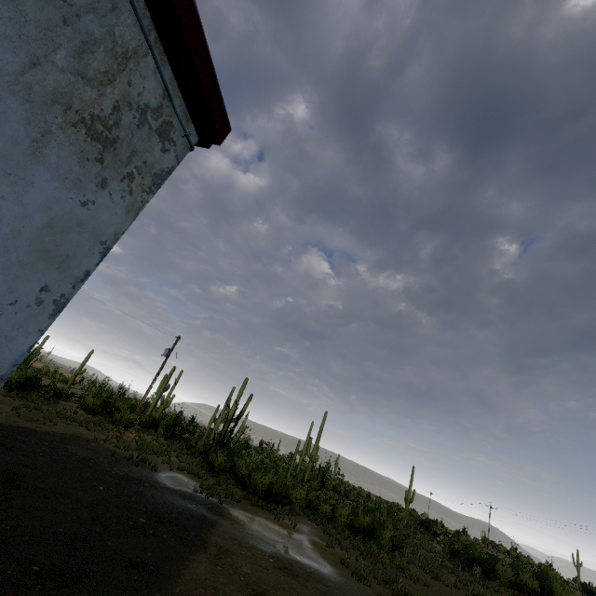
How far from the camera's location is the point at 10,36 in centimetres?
97

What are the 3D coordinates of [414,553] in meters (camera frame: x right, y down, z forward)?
(7.73, 16.90, 19.70)

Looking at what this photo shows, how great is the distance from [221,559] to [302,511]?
15.4 meters

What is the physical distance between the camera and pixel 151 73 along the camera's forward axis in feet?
4.85

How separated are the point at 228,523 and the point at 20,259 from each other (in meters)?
13.0

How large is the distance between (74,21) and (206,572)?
360 inches

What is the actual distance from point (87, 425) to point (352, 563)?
627 inches

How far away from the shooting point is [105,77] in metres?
1.28

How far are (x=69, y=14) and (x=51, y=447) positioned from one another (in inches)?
566

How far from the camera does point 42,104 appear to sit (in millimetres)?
1094

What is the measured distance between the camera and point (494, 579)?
20.5m

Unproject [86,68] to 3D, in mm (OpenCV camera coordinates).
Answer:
(-851, -922, 1197)

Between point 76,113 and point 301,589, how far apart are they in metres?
10.5

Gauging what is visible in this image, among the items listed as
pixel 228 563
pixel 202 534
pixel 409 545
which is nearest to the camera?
pixel 228 563

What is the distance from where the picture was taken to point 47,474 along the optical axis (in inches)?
324

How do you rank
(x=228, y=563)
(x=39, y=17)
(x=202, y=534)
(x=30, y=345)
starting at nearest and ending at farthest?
(x=39, y=17)
(x=30, y=345)
(x=228, y=563)
(x=202, y=534)

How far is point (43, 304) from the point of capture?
129 centimetres

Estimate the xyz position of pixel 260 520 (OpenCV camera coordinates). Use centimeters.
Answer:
(-172, 1015, 1362)

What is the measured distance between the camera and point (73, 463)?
402 inches

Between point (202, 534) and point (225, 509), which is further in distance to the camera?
point (225, 509)

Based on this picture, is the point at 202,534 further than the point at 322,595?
Yes

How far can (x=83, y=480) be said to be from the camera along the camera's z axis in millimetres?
9000

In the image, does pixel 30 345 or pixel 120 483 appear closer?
pixel 30 345
